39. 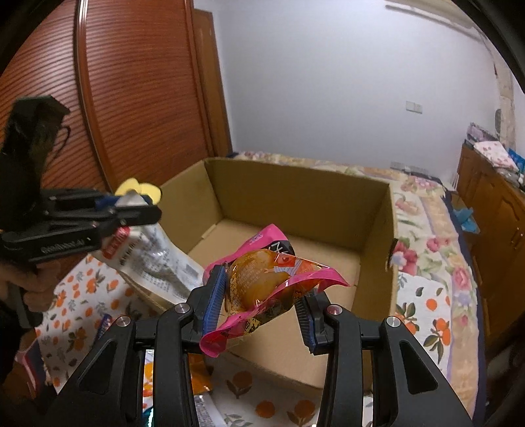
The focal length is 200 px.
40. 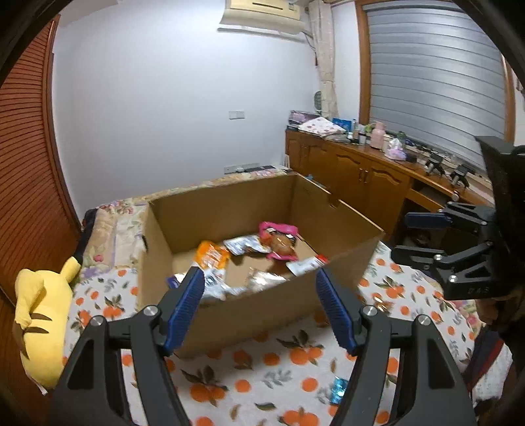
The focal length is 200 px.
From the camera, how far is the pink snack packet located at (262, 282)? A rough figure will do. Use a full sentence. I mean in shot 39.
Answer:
Measured from the camera, the pink snack packet located at (262, 282) is 9 centimetres away.
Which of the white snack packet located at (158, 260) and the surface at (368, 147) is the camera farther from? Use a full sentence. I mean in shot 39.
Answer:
Comparing the white snack packet located at (158, 260) with the surface at (368, 147), the object at greater depth is the surface at (368, 147).
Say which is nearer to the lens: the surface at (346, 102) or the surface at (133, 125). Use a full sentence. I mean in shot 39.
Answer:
Between the surface at (346, 102) and the surface at (133, 125), the lens is nearest to the surface at (133, 125).
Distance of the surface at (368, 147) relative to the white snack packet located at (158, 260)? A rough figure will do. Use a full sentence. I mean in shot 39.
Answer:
The 3D distance between the white snack packet located at (158, 260) and the surface at (368, 147) comes to 199 centimetres.
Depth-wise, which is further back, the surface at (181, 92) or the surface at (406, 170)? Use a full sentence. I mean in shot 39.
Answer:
Looking at the surface at (181, 92) and the surface at (406, 170), the one further back is the surface at (406, 170).
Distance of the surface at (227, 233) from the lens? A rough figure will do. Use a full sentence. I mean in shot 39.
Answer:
The camera sees the surface at (227, 233) at a depth of 36 centimetres.
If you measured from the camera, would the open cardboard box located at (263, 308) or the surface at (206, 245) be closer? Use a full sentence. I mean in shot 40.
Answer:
The open cardboard box located at (263, 308) and the surface at (206, 245) differ in depth, and the closer of them is the open cardboard box located at (263, 308).
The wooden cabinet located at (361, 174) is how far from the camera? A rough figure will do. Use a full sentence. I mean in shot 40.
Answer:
The distance between the camera and the wooden cabinet located at (361, 174) comes out to 140 centimetres.
